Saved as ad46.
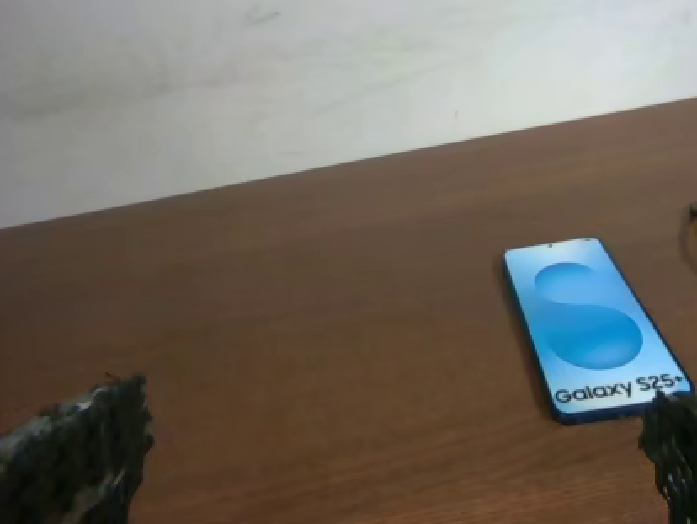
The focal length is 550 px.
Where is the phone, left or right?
right
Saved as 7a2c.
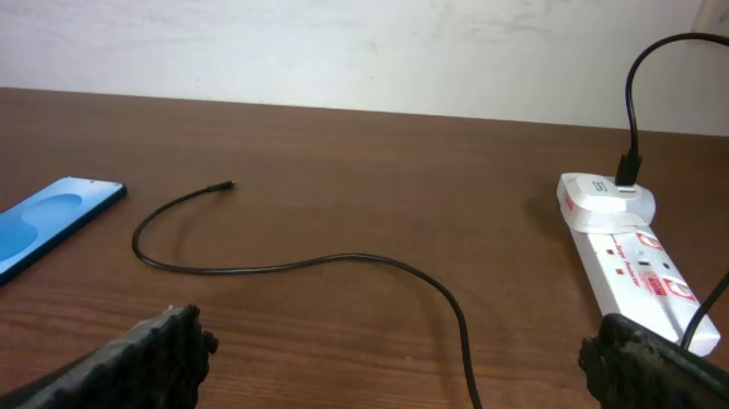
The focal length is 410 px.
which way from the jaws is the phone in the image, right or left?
left
